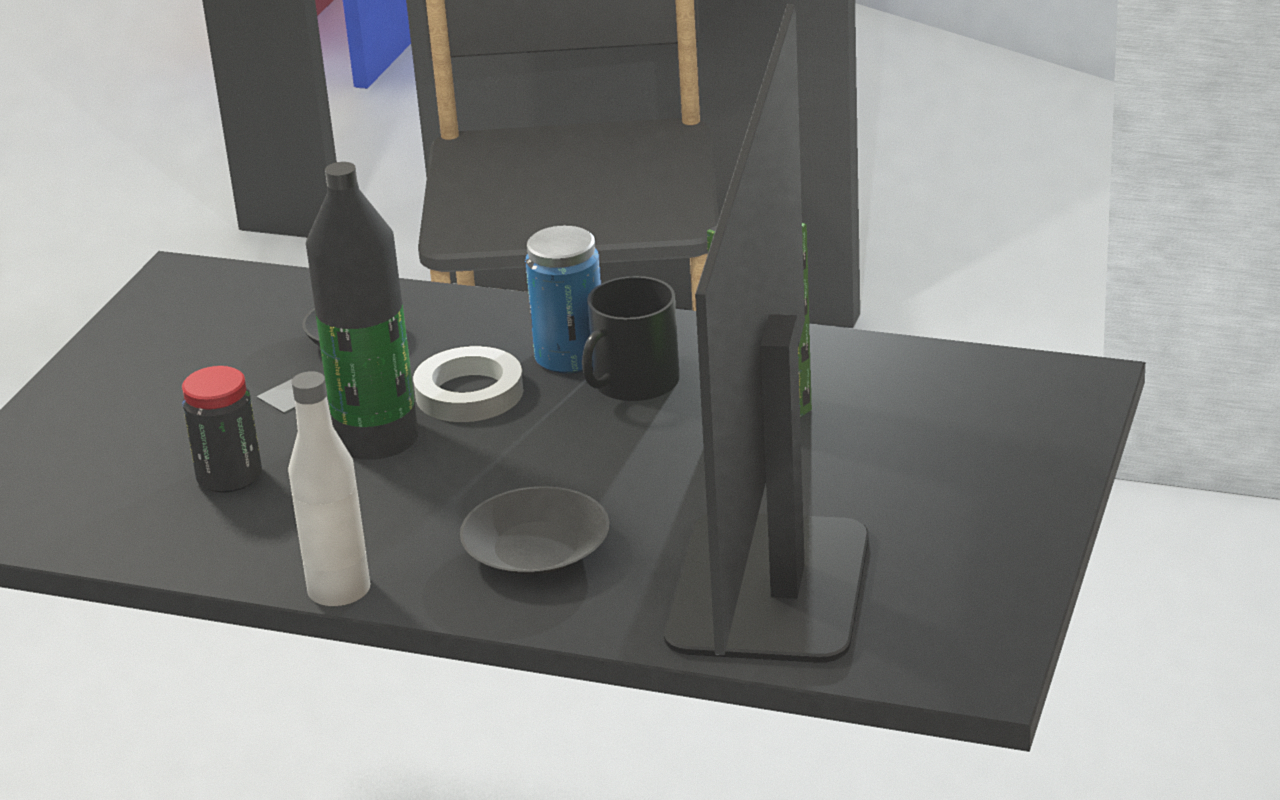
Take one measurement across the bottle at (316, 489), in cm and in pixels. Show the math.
Real size ≈ 5.8 cm
Opposite edges: (292, 493), (355, 483)
Apparent size = √((355 - 292)² + (493 - 483)²) = 64 px
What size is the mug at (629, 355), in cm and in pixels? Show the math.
Real size ≈ 13.5 cm
Opposite edges: (625, 277), (632, 400)
Apparent size = √((632 - 625)² + (400 - 277)²) = 123 px
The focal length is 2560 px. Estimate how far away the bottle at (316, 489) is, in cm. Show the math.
Depth = focal length × real size / apparent size = 2560 × 5.8 / 64 = 232.0 cm
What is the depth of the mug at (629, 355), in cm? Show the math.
Depth = focal length × real size / apparent size = 2560 × 13.5 / 123 = 281.0 cm
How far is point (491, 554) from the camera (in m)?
2.457
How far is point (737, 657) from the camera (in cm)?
230.6
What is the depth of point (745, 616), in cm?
234.3
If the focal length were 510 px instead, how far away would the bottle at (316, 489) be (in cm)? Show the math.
Depth = focal length × real size / apparent size = 510 × 5.8 / 64 = 46.2 cm
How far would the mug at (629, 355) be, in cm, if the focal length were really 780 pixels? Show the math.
Depth = focal length × real size / apparent size = 780 × 13.5 / 123 = 85.6 cm
